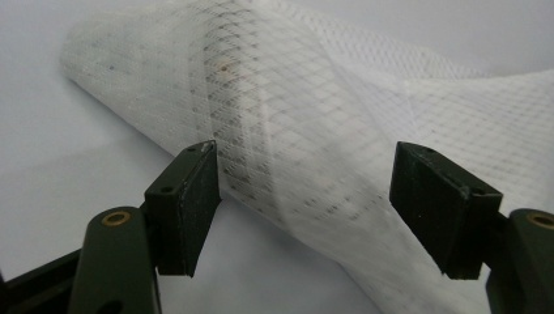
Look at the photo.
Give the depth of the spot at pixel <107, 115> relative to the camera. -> 0.131 metres
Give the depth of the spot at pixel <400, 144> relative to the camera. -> 0.110 metres
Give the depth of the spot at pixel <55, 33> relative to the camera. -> 0.138 metres
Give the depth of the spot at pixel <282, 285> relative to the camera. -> 0.127 metres
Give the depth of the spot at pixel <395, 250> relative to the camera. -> 0.119 metres
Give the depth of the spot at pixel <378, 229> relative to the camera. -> 0.118 metres
